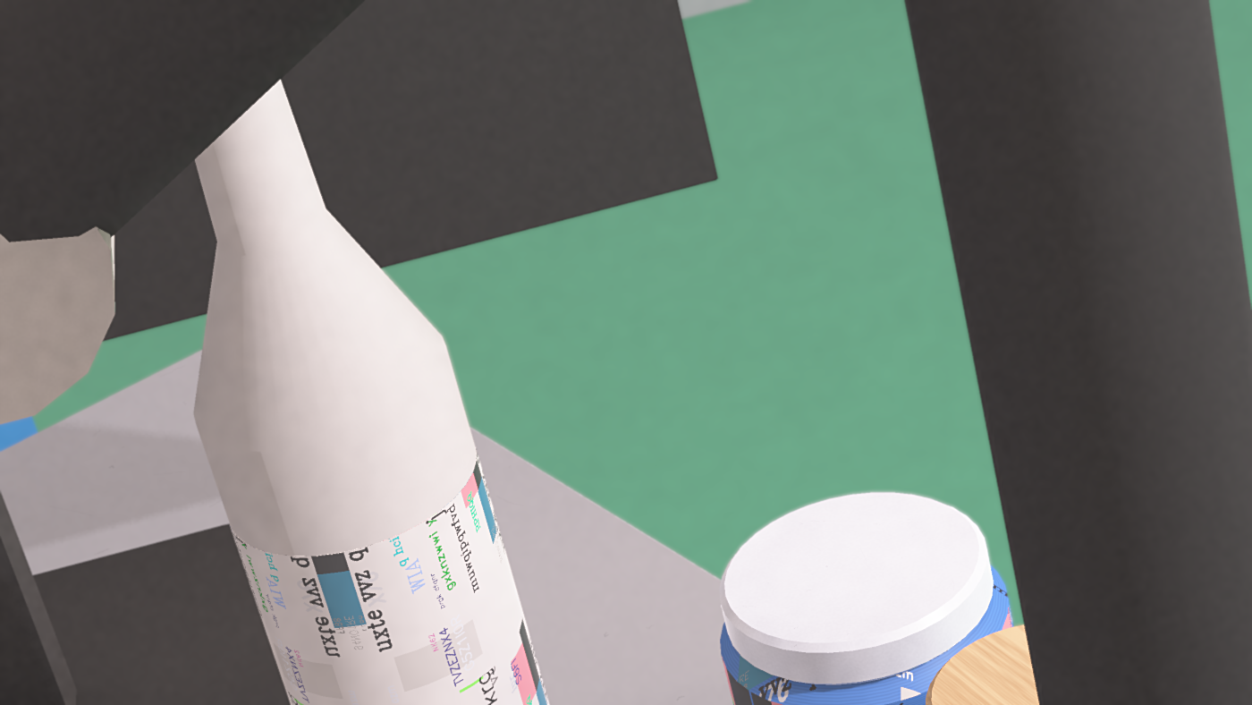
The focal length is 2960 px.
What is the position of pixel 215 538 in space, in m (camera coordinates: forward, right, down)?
(1.146, -0.159, 0.072)

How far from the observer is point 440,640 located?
2.844 ft

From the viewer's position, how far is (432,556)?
85.6cm

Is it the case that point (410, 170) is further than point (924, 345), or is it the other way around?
point (924, 345)

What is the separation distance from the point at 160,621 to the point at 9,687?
0.08m

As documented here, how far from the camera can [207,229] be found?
1.00 m

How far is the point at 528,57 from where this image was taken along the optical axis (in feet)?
3.24

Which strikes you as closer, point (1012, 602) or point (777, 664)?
point (777, 664)

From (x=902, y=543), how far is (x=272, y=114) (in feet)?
0.74

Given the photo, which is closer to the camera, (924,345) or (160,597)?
(160,597)

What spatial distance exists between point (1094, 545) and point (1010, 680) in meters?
0.25

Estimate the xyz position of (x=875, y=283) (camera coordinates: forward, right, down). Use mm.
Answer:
(2812, 237, -66)

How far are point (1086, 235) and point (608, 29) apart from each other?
49.2 cm

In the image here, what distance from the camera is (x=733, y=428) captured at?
2.64 m

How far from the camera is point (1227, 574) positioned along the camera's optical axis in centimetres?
54.7

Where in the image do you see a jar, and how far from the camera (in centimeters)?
(856, 602), 85.4 centimeters

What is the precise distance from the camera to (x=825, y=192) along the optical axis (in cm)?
299.7

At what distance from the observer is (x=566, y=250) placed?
3.01m
